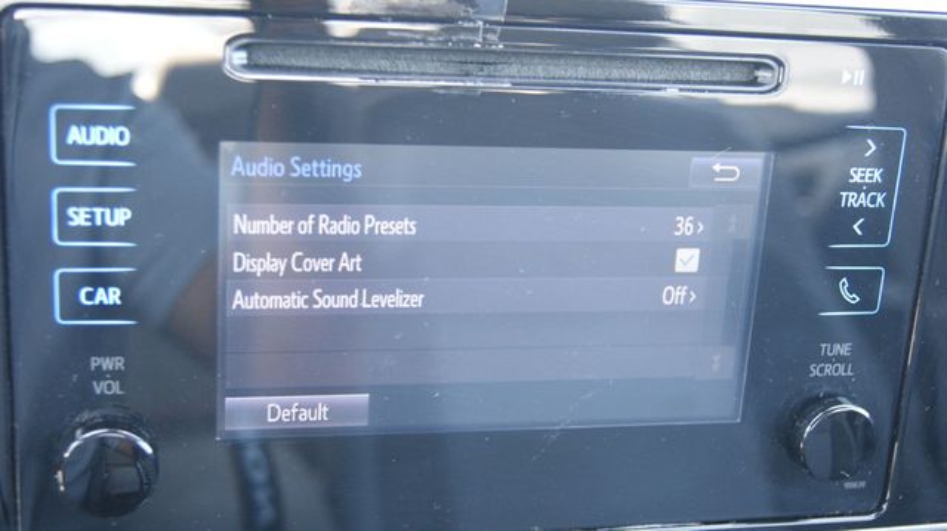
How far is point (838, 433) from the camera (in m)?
0.34
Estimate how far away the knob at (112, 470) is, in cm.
30.4
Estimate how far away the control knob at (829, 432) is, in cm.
34.7
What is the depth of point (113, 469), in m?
0.30
